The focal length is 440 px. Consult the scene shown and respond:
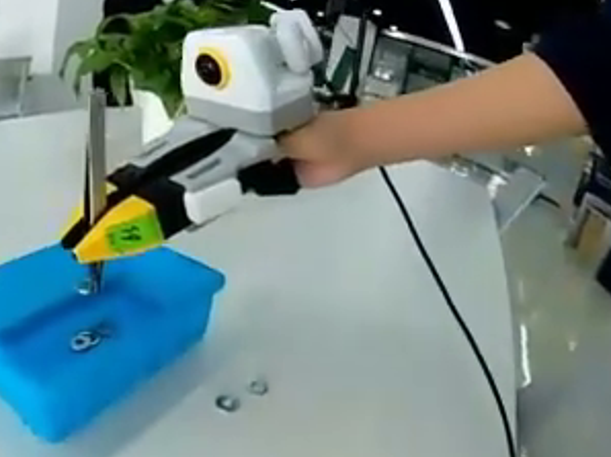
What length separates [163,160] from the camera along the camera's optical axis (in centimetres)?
26.1

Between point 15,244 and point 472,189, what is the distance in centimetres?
141.1

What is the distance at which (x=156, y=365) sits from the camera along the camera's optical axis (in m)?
0.260

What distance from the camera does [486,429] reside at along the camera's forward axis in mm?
305

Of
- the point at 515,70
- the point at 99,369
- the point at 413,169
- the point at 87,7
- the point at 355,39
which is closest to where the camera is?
the point at 99,369

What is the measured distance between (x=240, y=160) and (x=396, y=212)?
1.997 ft

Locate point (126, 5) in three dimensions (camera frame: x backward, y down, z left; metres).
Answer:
(-1.357, -0.864, 0.580)

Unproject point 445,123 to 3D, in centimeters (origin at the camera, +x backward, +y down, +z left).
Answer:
(-30.2, -7.9, -10.5)

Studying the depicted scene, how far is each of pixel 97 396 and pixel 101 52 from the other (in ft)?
1.925

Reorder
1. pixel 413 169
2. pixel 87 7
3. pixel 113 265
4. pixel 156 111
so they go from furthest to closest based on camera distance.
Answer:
pixel 87 7 > pixel 413 169 > pixel 156 111 > pixel 113 265

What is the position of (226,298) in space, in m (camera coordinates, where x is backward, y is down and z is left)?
(-0.374, 0.061, 0.069)

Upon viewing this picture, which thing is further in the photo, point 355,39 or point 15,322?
point 355,39

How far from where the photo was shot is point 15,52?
264.6cm

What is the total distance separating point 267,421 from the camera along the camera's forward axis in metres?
0.253

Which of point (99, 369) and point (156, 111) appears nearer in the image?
point (99, 369)

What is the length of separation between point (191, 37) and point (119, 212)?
121 millimetres

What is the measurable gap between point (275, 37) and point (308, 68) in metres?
0.027

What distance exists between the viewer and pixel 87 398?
0.197 meters

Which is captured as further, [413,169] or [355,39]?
[355,39]

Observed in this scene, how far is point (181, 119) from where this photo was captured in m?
0.291

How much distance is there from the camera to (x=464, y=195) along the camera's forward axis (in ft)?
4.205

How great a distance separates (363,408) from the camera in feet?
0.948

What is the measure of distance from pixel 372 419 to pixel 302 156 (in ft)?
0.613
